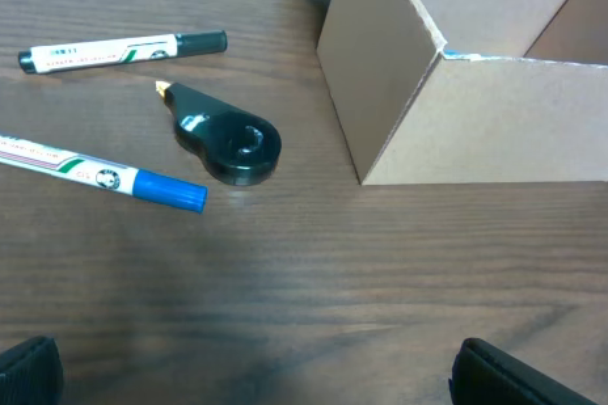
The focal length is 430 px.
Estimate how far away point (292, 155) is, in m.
0.273
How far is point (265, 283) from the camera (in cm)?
22.1
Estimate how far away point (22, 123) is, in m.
0.254
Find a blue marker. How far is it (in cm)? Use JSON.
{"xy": [12, 151], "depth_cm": 22.5}
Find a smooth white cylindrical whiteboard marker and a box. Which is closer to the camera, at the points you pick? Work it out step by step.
Smooth white cylindrical whiteboard marker: at (45, 59), depth ≈ 26.9 cm
Box: at (495, 71), depth ≈ 19.4 cm
Depths: 19.4 < 26.9
Answer: box
